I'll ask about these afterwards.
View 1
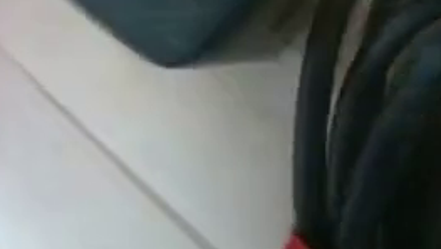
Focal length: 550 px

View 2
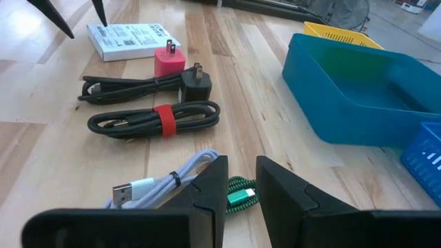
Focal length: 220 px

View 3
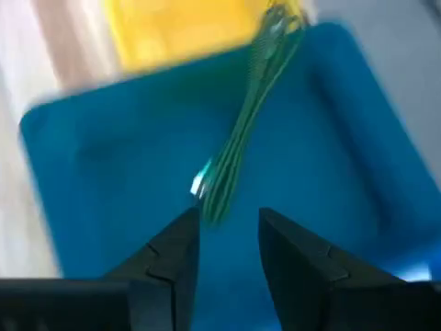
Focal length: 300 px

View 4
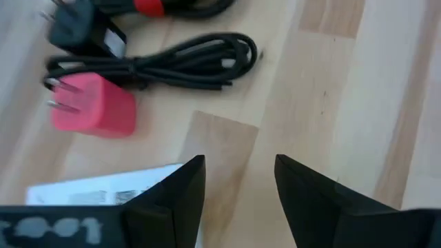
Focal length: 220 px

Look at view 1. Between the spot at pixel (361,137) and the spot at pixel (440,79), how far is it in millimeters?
about 16mm
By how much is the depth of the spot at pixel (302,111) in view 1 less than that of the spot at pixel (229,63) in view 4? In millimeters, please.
50mm
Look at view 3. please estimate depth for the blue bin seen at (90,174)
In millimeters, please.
about 242mm
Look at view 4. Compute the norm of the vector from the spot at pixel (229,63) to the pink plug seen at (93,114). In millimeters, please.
about 87mm
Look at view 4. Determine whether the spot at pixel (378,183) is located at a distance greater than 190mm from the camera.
no
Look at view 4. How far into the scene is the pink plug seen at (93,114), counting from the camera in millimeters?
about 127mm
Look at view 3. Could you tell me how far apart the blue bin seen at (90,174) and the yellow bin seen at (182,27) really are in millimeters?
about 163mm
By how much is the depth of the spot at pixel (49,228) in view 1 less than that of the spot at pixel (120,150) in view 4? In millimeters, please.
27mm
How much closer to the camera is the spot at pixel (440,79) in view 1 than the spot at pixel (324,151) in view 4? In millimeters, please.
50mm
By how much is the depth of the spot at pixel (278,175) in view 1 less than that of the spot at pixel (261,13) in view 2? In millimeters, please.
530mm
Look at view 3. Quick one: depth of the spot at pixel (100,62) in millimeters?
about 270mm
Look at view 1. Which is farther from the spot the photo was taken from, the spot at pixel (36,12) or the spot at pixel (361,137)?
the spot at pixel (36,12)
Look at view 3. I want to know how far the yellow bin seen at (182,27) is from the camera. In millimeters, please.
about 285mm
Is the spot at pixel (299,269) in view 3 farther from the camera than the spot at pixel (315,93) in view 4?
no
